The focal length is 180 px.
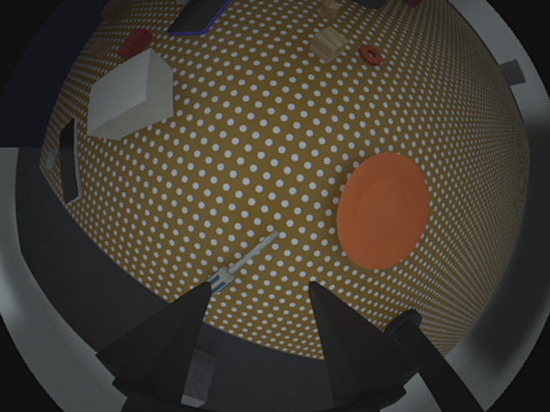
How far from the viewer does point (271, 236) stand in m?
0.194

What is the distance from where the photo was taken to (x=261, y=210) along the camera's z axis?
0.203 m

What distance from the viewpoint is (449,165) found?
0.200 metres

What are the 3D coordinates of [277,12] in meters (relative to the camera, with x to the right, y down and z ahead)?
(0.003, -0.275, 0.156)

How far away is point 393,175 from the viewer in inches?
7.61

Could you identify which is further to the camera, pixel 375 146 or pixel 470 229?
pixel 470 229

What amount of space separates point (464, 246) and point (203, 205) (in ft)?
1.605

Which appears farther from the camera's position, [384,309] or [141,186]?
[384,309]

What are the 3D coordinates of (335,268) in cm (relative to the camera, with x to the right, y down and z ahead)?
(7.8, 8.0, 21.9)

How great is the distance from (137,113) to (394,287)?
0.419 metres

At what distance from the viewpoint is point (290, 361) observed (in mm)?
1312

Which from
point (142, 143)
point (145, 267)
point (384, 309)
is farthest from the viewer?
point (384, 309)

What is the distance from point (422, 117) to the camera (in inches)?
7.36

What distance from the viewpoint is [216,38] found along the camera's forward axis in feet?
0.531

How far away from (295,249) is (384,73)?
0.272 metres

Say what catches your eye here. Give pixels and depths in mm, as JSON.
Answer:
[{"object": "plate", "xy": [382, 211], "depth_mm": 204}, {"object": "phone", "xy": [197, 20], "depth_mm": 146}, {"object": "cylinder", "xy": [328, 9], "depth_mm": 137}, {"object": "gear", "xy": [373, 52], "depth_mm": 165}, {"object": "screwdriver", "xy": [227, 273], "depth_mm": 197}, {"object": "block", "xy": [327, 44], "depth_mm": 142}]

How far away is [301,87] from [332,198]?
13.6 cm

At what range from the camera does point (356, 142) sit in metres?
0.193
